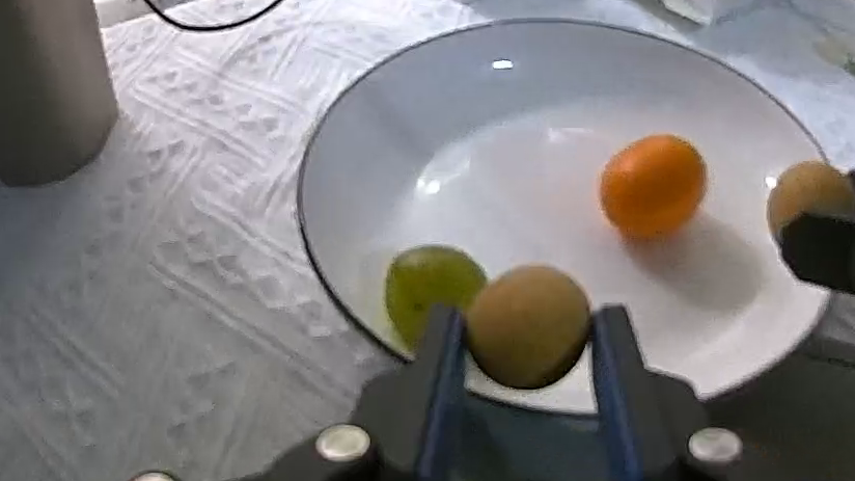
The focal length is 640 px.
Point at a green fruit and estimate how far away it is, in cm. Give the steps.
Location: (425, 276)
Endpoints: (388, 317), (465, 253)
Span in the image = √((465 - 388)² + (317 - 253)²) = 100 px
Physical span ≈ 2.6 cm
Distance = focal length × physical span / span in the image = 640 × 2.6 / 100 = 16.6 cm
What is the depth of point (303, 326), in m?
0.184
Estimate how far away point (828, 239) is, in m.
0.135
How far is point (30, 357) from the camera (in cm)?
15.6
